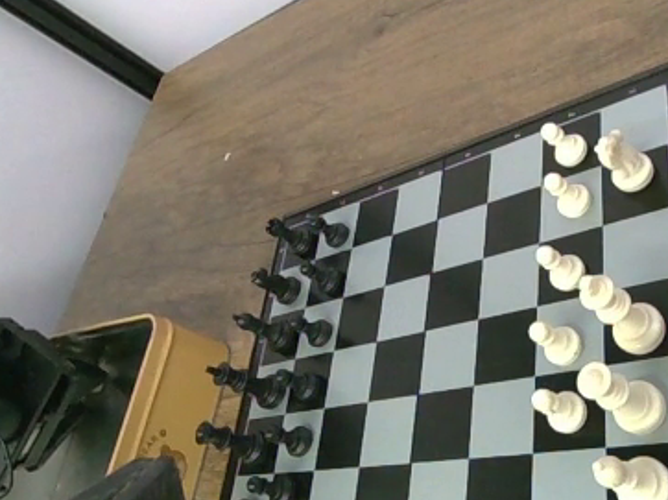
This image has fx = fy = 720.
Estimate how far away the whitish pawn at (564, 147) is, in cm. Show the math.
Real size ≈ 2.2 cm
Edges: (541, 136), (583, 156)
Size in pixels = √((583 - 541)² + (156 - 136)²) = 47 px
Depth = focal length × real size / size in pixels = 720 × 2.2 / 47 = 33.7 cm
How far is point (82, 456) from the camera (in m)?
0.52
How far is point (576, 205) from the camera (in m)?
0.32
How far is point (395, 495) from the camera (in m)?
0.32
